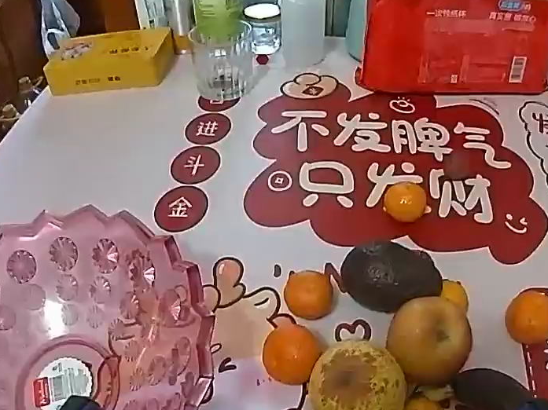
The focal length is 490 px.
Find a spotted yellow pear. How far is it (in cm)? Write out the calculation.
Location: (358, 390)
Endpoints: (311, 407), (402, 373)
Size in the image = √((402 - 311)² + (407 - 373)²) = 97 px
Physical size ≈ 6.7 cm
Distance = focal length · physical size / size in the image = 490 · 6.7 / 97 = 33.8 cm
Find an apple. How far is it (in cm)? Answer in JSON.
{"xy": [430, 339], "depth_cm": 34.1}
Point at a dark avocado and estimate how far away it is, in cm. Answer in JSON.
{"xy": [389, 276], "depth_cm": 38.0}
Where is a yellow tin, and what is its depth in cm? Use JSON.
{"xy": [110, 60], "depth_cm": 60.6}
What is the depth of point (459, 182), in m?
0.52
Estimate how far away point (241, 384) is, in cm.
37.3
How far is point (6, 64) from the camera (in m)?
1.43
